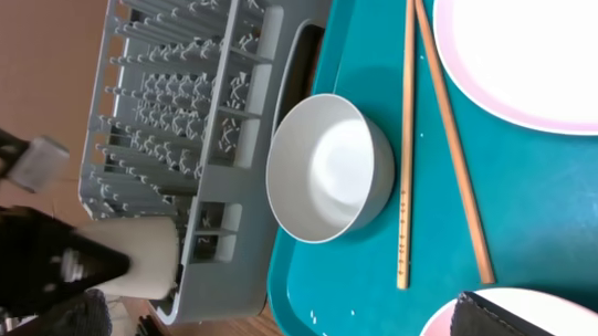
Input: Is the spot at pixel (190, 305) at a shallower depth than the spot at pixel (69, 18)? Return JSON.
Output: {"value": true}
Input: From the spot at pixel (161, 291), how far is the spot at pixel (444, 224)? (in millimetres) Return JSON.
Output: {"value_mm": 247}
Input: camera to the spot at pixel (444, 224) distance pls
(in millimetres) Return JSON.
Output: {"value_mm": 255}
Input: What's the camera depth reading for the spot at pixel (161, 291)? (in millimetres) Return JSON.
Output: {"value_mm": 319}
Input: the camera and the spot at pixel (346, 297) less than 500 mm apart? Return JSON.
Output: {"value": true}
Input: 200 mm — is the spot at pixel (428, 258) closer than that to the camera? Return JSON.
Output: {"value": false}
